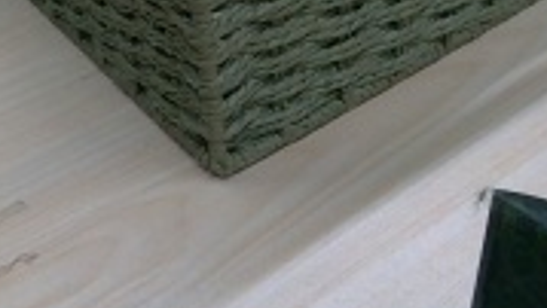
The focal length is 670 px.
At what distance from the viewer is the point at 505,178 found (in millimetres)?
248

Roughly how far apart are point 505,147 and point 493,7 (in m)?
0.075

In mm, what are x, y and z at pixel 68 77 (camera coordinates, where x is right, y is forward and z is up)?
(-96, 301, 36)

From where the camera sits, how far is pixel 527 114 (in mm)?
271

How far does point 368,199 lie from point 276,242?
3.7 cm

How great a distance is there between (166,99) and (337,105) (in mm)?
67

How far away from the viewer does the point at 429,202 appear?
0.240 meters

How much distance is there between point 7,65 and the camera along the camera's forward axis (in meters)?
0.310

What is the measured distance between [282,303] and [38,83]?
0.163 m

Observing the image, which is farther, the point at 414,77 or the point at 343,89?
the point at 414,77

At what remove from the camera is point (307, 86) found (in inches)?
9.91

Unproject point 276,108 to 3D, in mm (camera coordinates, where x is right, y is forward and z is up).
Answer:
(0, 247, 17)

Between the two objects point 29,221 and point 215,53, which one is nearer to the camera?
point 215,53

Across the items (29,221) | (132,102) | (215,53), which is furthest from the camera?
(132,102)

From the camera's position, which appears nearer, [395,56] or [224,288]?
[224,288]

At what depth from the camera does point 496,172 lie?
0.250 metres

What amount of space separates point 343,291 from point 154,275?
62mm

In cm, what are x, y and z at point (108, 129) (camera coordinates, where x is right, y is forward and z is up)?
(-7.0, 27.4, 1.0)

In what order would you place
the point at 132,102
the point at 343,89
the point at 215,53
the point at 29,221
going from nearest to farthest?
the point at 215,53 < the point at 29,221 < the point at 343,89 < the point at 132,102

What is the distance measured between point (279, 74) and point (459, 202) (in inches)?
2.98

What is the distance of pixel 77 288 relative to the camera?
0.216 m

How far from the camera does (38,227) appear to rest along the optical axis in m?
0.237

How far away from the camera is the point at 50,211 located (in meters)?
0.241
